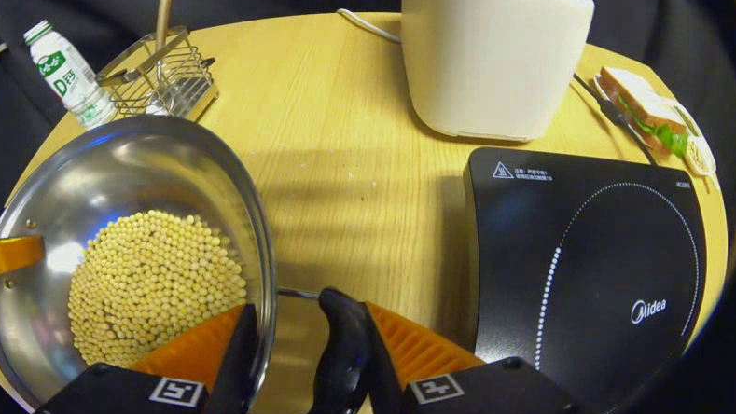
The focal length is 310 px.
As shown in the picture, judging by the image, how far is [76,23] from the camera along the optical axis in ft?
0.947

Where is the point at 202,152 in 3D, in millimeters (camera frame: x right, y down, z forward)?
(-91, -34, 148)

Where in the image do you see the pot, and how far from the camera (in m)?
(124, 172), 0.164 m

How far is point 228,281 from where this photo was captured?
16.3cm

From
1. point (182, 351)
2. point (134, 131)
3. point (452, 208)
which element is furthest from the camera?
point (452, 208)

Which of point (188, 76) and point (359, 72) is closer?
point (188, 76)

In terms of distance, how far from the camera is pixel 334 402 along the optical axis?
90mm

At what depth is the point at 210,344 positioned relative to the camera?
0.094 m

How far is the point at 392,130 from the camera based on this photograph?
26.5 cm

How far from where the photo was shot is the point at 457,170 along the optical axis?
9.49 inches

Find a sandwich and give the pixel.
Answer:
(656,115)

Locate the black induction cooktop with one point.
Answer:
(581, 255)

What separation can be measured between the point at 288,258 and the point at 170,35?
0.941ft

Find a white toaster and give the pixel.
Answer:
[488, 50]

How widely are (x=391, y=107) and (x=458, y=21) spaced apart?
5.33 inches

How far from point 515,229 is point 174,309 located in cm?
21.0

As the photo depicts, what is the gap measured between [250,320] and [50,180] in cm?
20.0

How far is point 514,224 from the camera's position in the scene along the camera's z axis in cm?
16.1

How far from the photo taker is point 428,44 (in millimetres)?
188

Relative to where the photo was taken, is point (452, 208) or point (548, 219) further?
point (452, 208)

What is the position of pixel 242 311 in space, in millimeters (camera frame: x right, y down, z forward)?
(-54, 56, 123)
